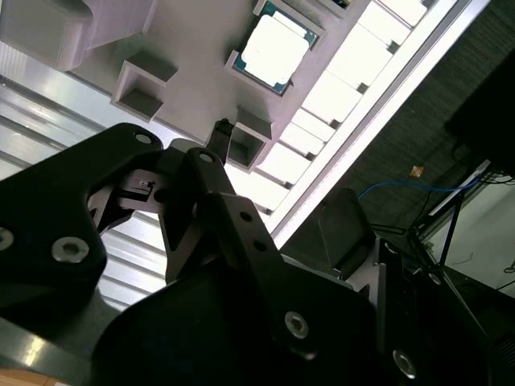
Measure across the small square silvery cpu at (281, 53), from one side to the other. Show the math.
True span ≈ 4.5 cm
Edge pixels: (251, 34), (299, 64)
Span in pixels = √((299 − 251)² + (64 − 34)²) = 57 px
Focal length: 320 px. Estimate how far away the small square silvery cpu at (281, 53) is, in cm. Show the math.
Depth = focal length × true span ÷ span in pixels = 320 × 4.5 ÷ 57 = 25.3 cm
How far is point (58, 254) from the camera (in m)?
0.061
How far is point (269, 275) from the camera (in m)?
0.074
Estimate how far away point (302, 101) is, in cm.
28.6
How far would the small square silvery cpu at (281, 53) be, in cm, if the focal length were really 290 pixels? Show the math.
Depth = focal length × true span ÷ span in pixels = 290 × 4.5 ÷ 57 = 22.9 cm
